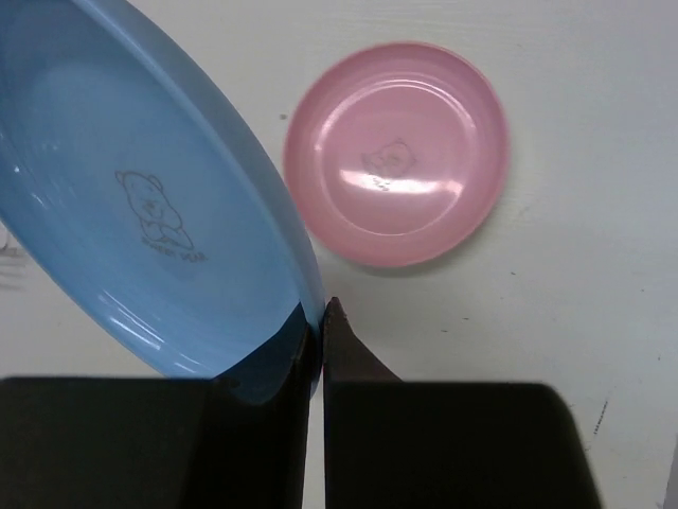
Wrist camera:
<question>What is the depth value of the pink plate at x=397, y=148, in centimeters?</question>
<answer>39.3 cm</answer>
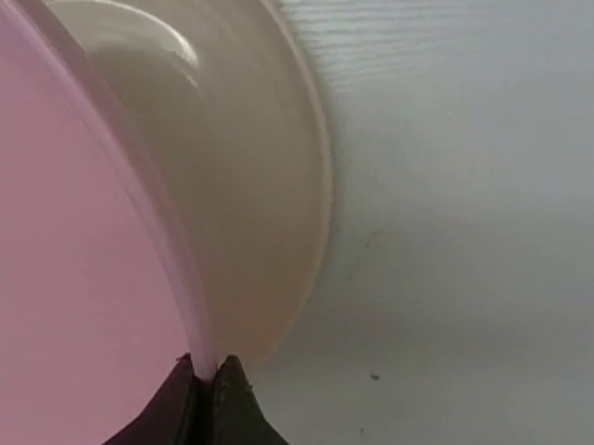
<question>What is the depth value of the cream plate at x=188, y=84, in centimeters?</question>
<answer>27.5 cm</answer>
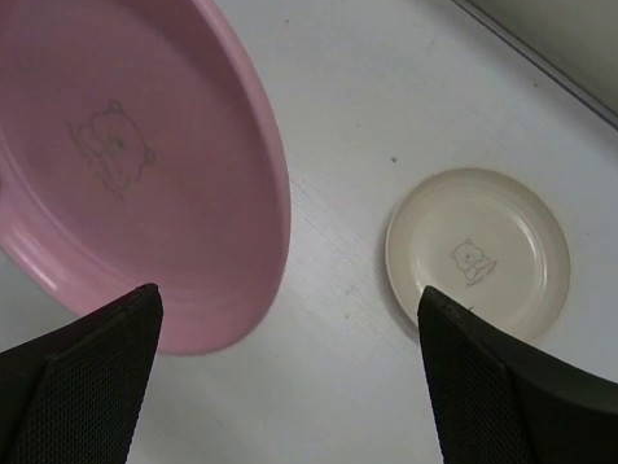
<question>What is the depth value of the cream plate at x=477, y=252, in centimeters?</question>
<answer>54.2 cm</answer>
